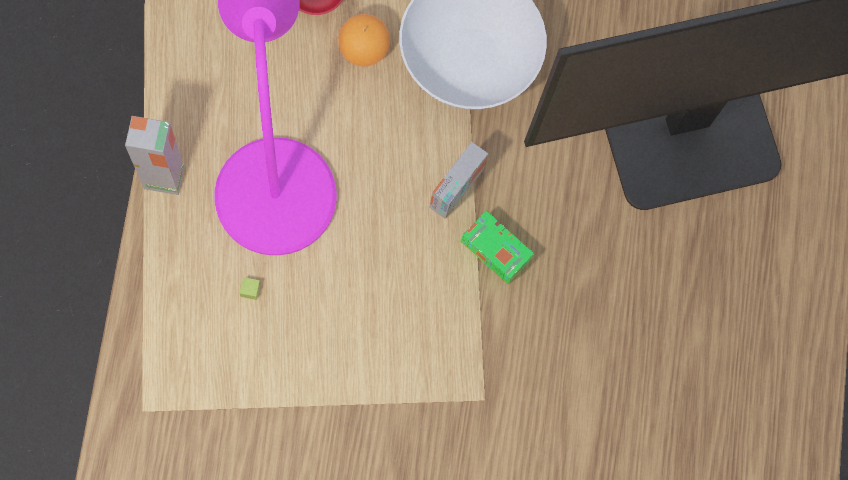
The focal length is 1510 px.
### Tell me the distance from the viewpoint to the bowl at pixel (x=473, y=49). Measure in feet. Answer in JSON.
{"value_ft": 6.8}

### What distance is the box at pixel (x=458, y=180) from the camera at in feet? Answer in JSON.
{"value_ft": 6.4}

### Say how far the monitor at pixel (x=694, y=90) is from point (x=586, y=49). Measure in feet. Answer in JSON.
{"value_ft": 0.9}

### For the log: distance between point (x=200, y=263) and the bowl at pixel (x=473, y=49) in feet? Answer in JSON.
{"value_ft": 1.5}

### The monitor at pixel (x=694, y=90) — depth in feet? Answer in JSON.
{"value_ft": 6.0}

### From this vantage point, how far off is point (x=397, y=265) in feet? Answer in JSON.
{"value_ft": 6.5}

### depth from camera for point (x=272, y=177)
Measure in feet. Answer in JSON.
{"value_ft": 6.2}

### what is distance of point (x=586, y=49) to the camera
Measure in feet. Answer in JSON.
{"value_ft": 5.2}

